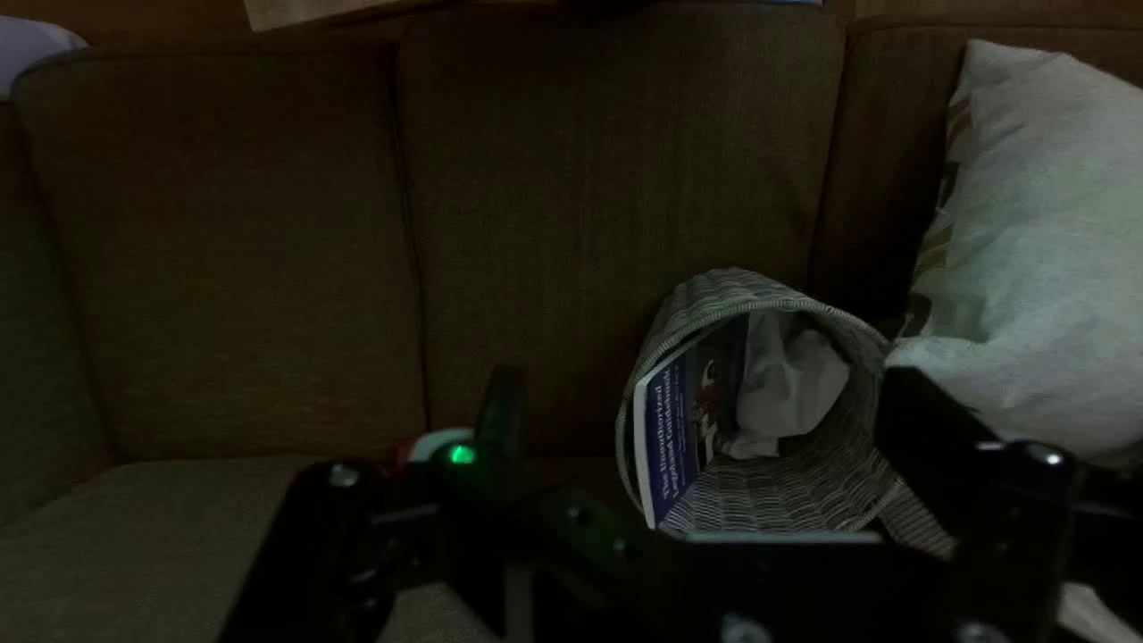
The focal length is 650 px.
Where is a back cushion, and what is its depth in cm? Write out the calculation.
Location: (617, 135)
Edges: (415, 232), (813, 226)
Size in the image = sqrt((813 - 415)**2 + (232 - 226)**2) = 398 px
True size ~ 51.4 cm
Distance from the camera = focal length * true size / size in the image = 650 * 51.4 / 398 = 83.9 cm
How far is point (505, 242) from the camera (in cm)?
86.0
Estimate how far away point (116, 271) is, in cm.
95.4
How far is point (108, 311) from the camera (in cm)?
97.8
